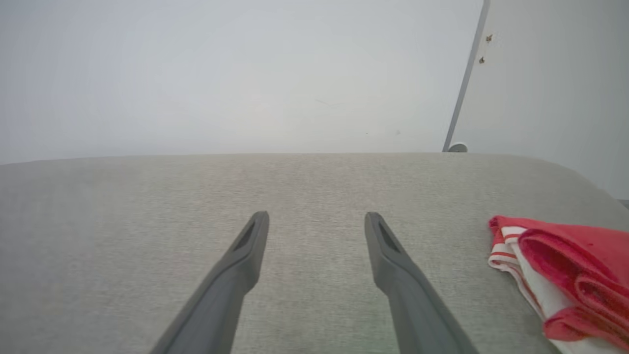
camera to point 224,216 distance pls
Give it in mm. Digits only. 245
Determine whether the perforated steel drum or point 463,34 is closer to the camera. not found
Estimate how far the light panel seen at 551,88 lies from point 215,16 in the physical scene. Give it in mm. Digits only. 635
What's the camera's distance to point 467,106 in mm? Digits only. 477
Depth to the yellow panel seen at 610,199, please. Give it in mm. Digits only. not visible
At which pixel can you see the garment, and how far away, in mm? 565,276, 135 millimetres
